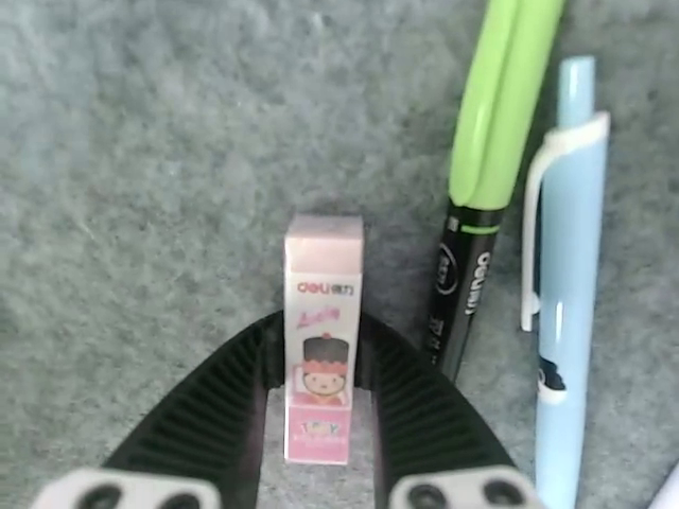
Of point [366, 431] and point [218, 19], nearest the camera position is point [218, 19].
The distance from the camera to point [420, 52] comes out to 4 inches.
Measured point to point, point [366, 431] and point [218, 19] are 5 inches apart.
In this image, the depth of point [138, 316] is roughly 5 inches.
The camera is separated from point [460, 335] by 5 inches.
